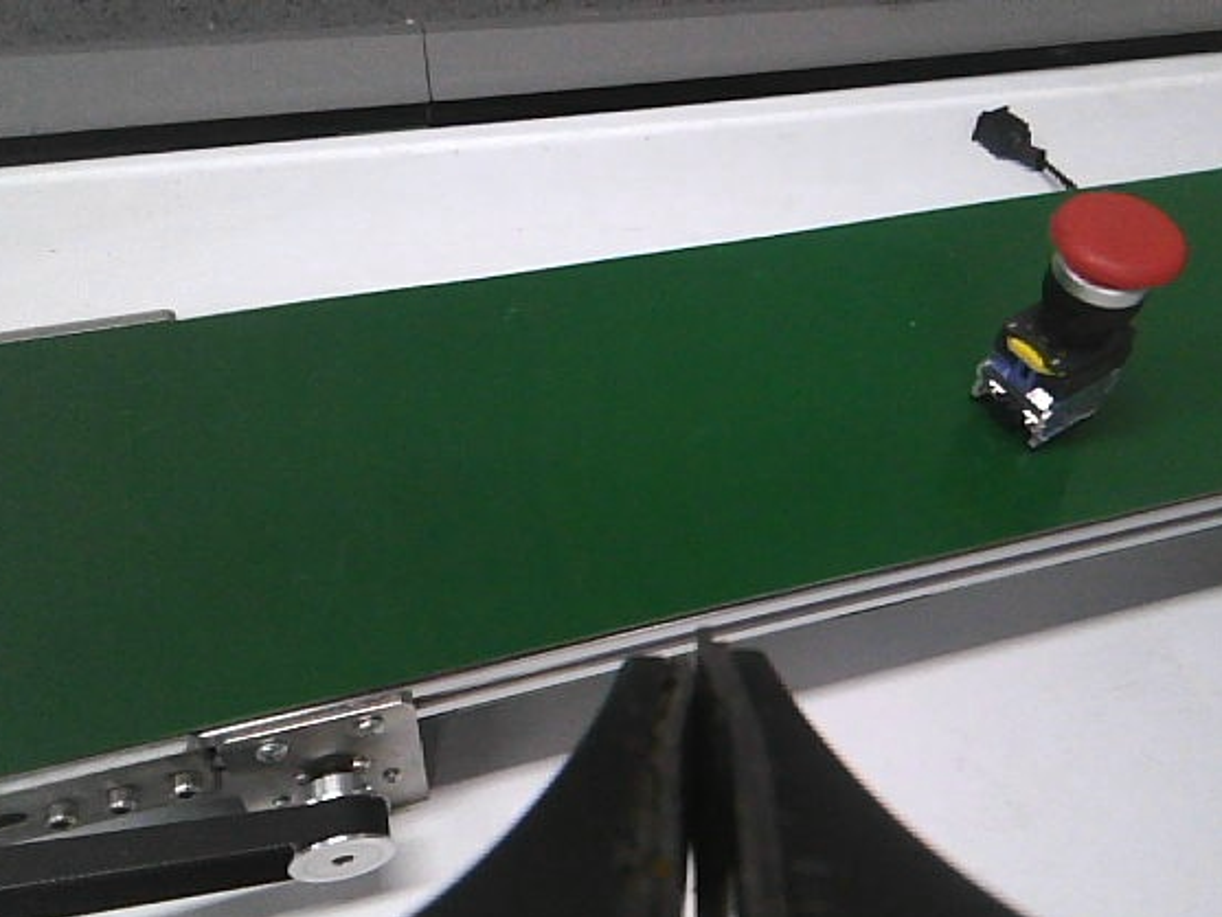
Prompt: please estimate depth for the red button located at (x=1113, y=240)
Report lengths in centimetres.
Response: about 29.3 centimetres

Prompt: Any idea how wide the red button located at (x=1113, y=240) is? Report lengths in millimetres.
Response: about 35 millimetres

